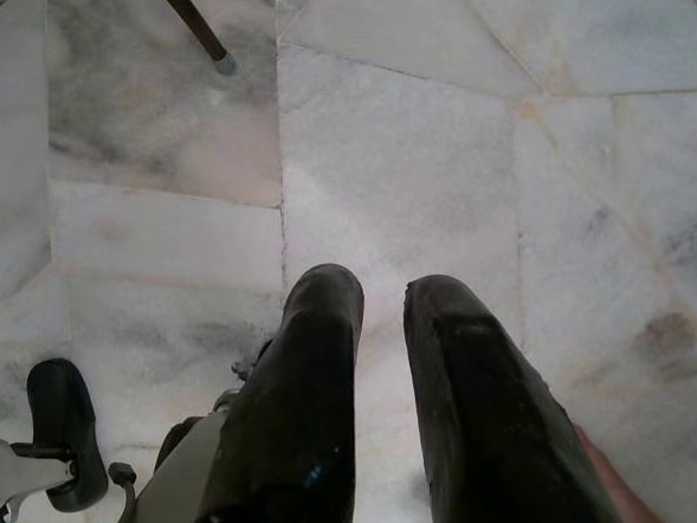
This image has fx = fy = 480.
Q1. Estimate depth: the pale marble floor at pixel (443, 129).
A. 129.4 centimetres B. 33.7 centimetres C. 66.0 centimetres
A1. C.

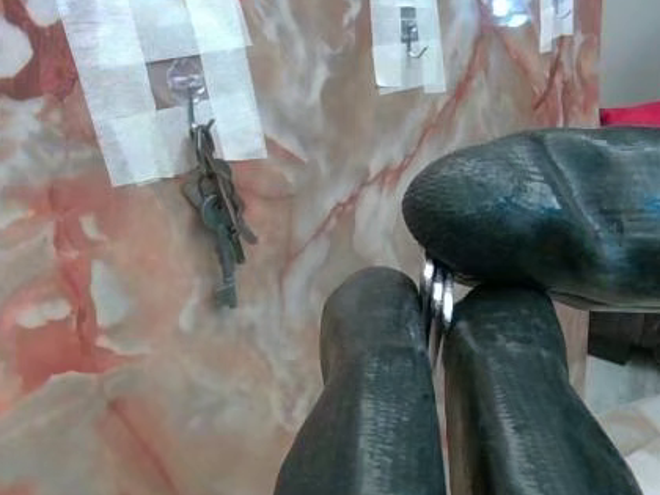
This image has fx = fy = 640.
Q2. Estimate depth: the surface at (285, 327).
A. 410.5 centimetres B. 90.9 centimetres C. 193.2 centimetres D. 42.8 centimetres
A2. D.

